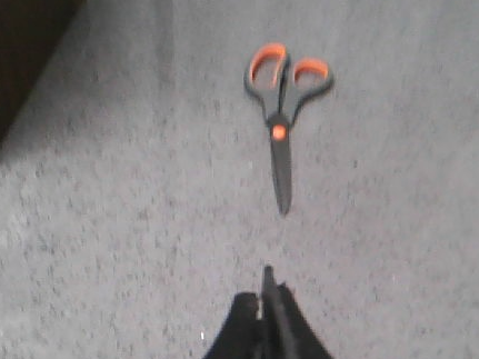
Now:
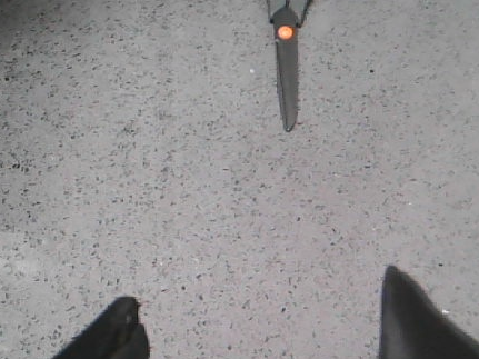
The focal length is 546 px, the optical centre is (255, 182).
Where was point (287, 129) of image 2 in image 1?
[282, 213]
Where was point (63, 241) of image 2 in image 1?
[84, 313]
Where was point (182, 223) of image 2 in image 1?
[190, 296]
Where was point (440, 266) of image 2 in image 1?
[423, 332]
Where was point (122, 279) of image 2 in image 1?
[135, 346]
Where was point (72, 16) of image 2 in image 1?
[95, 121]
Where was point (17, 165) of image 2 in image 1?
[44, 247]
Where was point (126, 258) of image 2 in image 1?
[139, 327]
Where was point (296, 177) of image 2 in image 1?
[291, 254]
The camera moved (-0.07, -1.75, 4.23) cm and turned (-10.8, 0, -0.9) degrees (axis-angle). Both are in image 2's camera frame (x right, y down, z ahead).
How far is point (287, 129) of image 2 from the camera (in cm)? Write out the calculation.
Same point in image 1: (282, 213)
Lens distortion: small
Without the rotation = (282, 213) rotated by (10.8, 0, 0.9) degrees = (283, 110)
Parallax in y = 110 − 129 = -19 px
Pixels from centre = 110 − 182 = -72 px
Depth = (focal length × move down − pixels from centre × move ahead) ÷ parallax = (546 × (-1.75) − (-72) × 4.23) ÷ (-19) = (-955.5 − (-304.56)) ÷ (-19) = -650.94 ÷ (-19) = 34.3 cm
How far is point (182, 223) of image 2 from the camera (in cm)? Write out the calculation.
Same point in image 1: (190, 296)
Lens distortion: small
Without the rotation = (190, 296) rotated by (10.8, 0, 0.9) degrees = (190, 190)
Parallax in y = 190 − 223 = -33 px
Pixels from centre = 190 − 182 = 8 px
Depth = (focal length × move down − pixels from centre × move ahead) ÷ parallax = (546 × (-1.75) − 8 × 4.23) ÷ (-33) = (-955.5 − 33.84) ÷ (-33) = -989.34 ÷ (-33) = 30.0 cm
